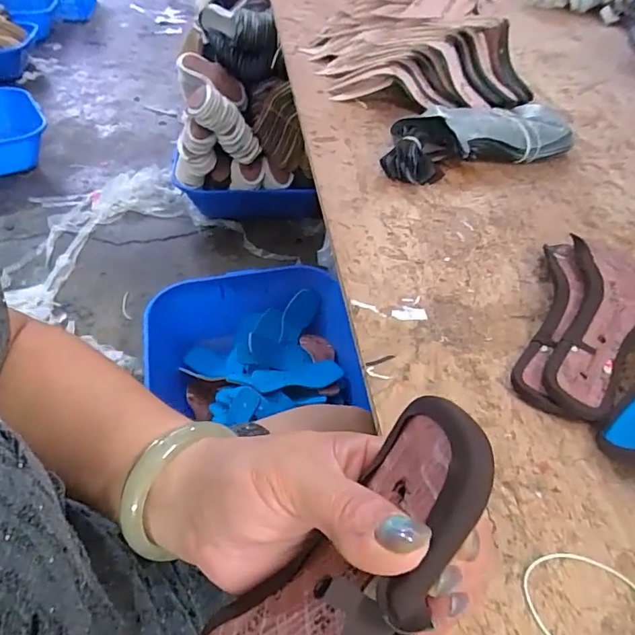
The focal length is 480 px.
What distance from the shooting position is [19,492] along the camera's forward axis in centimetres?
18.4

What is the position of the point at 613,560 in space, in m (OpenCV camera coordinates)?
(0.194, 0.160, 0.314)

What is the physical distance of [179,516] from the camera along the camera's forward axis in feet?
0.694

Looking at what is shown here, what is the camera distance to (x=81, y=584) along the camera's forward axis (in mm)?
206

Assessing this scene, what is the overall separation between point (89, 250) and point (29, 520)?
159.1 cm

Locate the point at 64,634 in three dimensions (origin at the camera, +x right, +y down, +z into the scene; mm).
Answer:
(-103, 130, 196)

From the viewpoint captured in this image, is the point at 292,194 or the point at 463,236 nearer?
the point at 463,236

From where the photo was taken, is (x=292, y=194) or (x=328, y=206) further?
(x=292, y=194)

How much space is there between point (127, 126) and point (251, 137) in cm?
104.6

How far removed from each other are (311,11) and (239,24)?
40.1 centimetres

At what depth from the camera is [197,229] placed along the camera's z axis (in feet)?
5.588

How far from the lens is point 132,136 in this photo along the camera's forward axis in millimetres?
2235

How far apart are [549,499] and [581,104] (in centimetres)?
80.2

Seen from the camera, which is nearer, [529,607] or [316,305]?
[529,607]

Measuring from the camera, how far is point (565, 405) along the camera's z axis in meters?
0.384

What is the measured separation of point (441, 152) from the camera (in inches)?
26.61

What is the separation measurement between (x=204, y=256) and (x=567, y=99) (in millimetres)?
1118

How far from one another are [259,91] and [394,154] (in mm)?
1147

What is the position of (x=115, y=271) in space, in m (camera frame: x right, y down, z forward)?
(-0.638, -0.145, 1.508)

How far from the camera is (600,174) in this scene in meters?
0.684

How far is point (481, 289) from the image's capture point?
0.494 meters

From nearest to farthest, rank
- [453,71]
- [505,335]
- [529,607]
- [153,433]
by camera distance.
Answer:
[153,433], [529,607], [505,335], [453,71]

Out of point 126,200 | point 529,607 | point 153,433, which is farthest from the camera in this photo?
point 126,200
